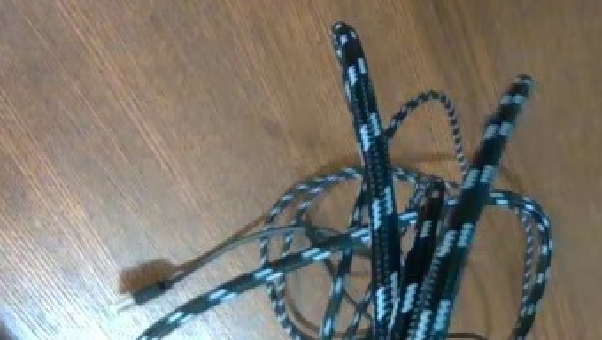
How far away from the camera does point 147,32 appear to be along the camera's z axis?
32.0cm

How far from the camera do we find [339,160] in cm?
35.9

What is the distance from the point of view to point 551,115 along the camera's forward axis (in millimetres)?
370

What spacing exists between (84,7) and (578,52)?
11.46 inches

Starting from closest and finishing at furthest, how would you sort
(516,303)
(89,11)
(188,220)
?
(89,11)
(188,220)
(516,303)

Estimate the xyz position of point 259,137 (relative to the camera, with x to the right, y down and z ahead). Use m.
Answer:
(-0.023, -0.019, 0.347)

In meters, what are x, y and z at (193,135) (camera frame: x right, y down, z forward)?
(-0.059, -0.019, 0.341)

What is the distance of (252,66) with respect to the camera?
33.3 centimetres

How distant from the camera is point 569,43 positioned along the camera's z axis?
1.162 ft

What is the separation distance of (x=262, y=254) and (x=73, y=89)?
14.1 centimetres

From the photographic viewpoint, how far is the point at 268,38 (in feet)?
1.078

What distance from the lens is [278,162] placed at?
0.354 m

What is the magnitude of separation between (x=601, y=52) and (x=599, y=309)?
21.4 cm

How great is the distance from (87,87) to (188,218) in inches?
3.56

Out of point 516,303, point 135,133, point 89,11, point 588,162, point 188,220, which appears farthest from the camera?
point 516,303

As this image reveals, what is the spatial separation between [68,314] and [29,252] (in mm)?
45

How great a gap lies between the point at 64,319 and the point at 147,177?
4.05 inches

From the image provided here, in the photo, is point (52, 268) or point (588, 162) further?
point (588, 162)

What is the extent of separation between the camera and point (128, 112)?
0.333 meters

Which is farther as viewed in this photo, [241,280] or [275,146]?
[241,280]

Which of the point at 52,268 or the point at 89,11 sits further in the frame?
the point at 52,268

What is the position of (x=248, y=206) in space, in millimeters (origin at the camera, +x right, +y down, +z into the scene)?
(-30, 22, 361)

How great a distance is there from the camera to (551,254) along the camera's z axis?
41.0 cm
